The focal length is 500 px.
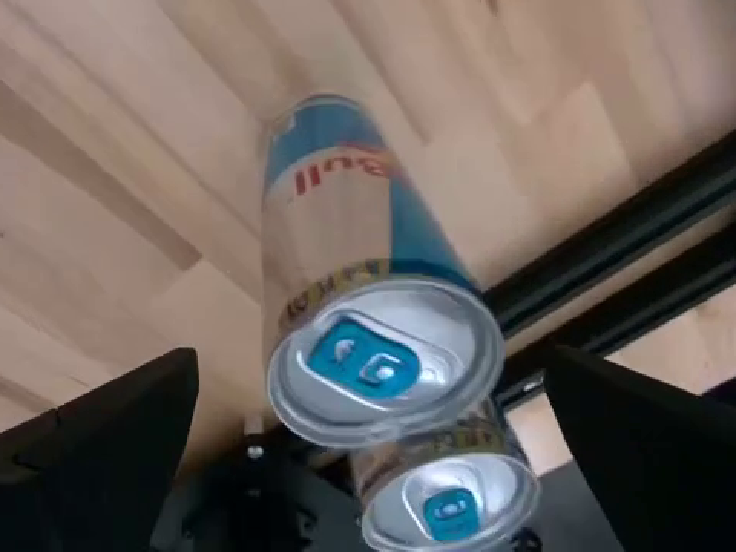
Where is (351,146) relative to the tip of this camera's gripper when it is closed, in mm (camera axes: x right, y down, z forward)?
(-7, -58, 39)

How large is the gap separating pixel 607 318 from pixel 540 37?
0.16 m

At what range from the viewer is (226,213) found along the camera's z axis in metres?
0.22

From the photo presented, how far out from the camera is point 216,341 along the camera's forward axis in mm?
263

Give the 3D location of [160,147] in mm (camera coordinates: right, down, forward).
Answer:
(-87, -54, 202)

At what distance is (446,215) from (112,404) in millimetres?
198

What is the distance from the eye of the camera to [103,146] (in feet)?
0.65

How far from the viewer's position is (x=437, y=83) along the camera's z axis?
0.695 feet

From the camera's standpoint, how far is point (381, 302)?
0.10 metres

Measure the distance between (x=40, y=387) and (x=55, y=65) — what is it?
0.568ft

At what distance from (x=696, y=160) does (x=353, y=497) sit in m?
0.27

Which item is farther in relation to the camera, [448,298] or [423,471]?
[423,471]

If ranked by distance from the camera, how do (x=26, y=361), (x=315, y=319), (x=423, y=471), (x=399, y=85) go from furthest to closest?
(x=26, y=361), (x=399, y=85), (x=423, y=471), (x=315, y=319)

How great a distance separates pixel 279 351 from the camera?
0.10m

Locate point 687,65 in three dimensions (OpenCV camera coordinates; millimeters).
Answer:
(141, -93, 229)

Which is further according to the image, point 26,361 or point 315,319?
point 26,361

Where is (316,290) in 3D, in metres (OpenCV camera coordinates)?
(-0.011, 0.003, 0.101)

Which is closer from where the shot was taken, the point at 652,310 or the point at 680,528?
the point at 680,528

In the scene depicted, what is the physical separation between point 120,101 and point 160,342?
12.5cm

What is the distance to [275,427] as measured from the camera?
30.5 cm

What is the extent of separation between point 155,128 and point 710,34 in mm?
239

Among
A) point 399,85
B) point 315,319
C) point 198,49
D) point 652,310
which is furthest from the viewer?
point 652,310

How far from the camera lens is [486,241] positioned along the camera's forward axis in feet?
0.85

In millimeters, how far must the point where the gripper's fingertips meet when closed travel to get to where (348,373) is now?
7

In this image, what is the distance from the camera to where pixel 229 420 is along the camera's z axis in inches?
11.73

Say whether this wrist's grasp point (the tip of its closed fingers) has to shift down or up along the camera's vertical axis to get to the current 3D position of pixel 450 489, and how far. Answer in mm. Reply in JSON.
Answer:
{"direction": "down", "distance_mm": 40}

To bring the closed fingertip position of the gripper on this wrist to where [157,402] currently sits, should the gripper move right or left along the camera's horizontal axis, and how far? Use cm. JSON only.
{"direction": "left", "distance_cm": 3.9}
